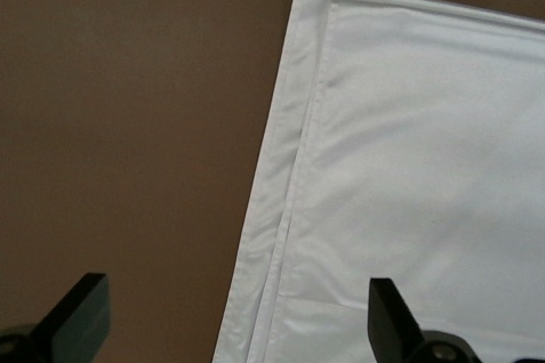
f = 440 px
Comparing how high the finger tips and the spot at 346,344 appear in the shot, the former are higher.
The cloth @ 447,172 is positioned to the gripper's right.
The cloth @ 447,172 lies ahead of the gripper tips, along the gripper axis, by 340 mm.
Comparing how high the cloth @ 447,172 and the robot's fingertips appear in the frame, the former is higher.
